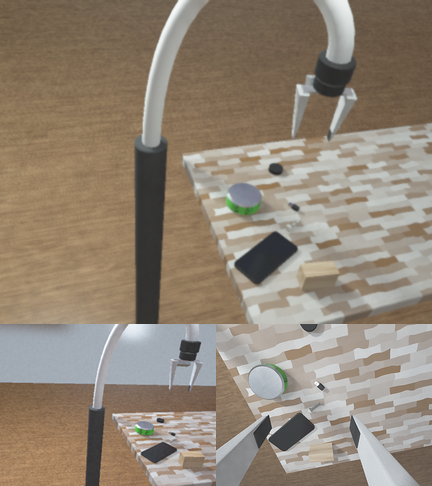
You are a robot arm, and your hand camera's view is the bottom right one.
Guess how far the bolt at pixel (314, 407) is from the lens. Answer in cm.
32.0 cm
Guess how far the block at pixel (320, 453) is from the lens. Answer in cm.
34.4 cm
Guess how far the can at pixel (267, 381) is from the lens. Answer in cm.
26.5 cm
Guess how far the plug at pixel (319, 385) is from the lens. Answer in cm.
29.4 cm
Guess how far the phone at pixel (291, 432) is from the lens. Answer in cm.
35.3 cm
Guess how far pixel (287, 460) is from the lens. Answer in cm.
41.0 cm
